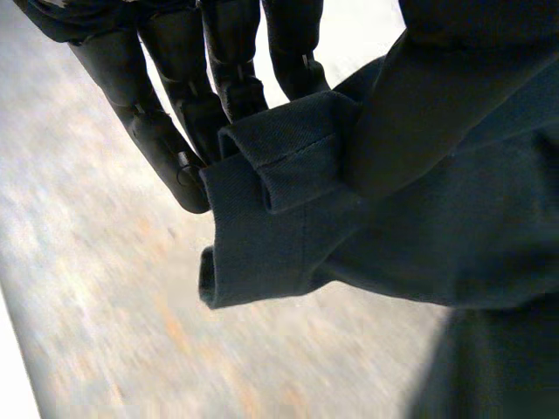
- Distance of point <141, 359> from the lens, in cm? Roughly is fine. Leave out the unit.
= 53
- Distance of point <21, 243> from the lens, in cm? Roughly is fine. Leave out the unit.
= 64
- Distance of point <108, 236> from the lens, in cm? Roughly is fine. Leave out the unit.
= 63
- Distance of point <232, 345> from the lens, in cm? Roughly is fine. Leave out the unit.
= 52
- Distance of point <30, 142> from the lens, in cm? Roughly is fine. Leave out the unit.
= 74
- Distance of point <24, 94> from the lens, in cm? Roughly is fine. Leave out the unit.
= 80
